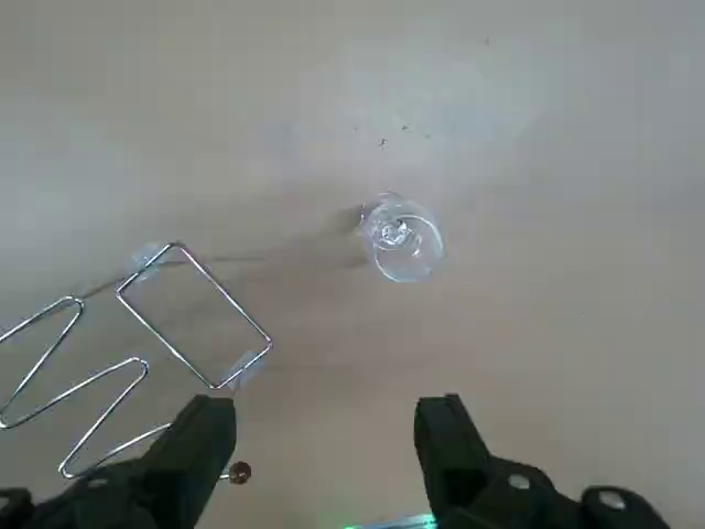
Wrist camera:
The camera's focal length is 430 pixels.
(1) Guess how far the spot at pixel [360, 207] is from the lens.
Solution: Estimated at 57 cm.
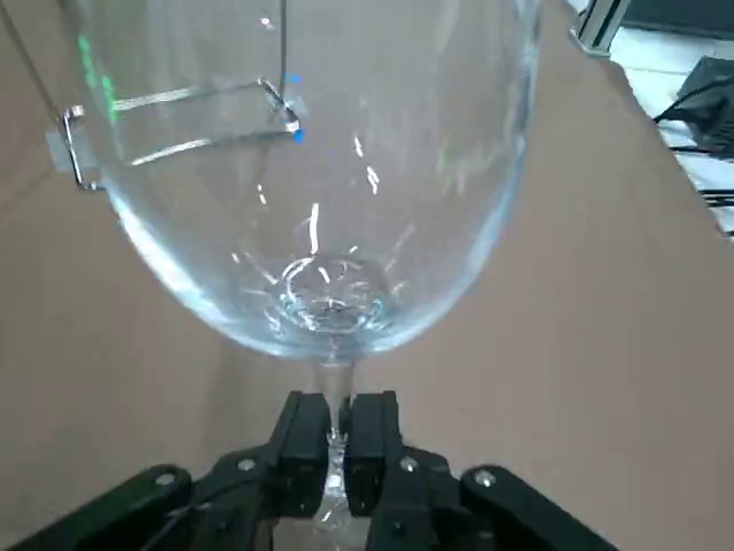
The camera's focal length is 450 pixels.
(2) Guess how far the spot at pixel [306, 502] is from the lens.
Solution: Estimated at 11 cm.
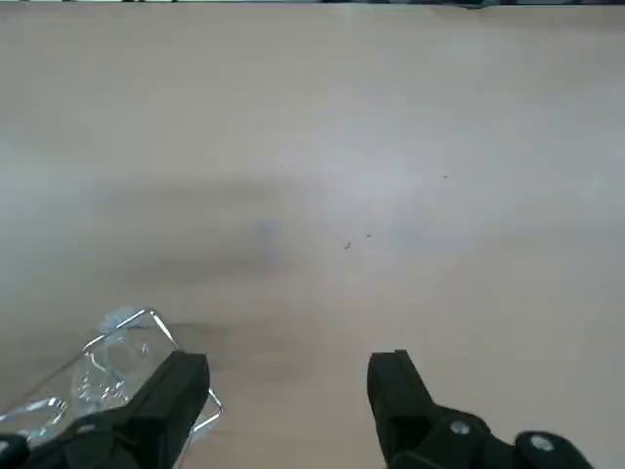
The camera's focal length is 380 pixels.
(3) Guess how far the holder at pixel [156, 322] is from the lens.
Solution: Estimated at 55 cm.
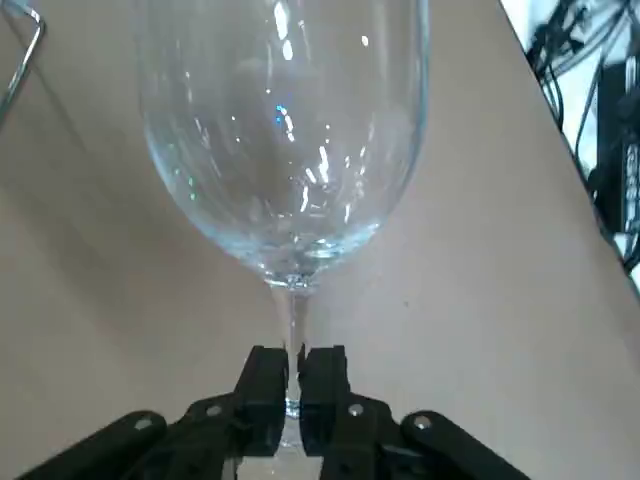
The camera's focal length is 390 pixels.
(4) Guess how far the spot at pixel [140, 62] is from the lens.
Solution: Estimated at 38 cm.
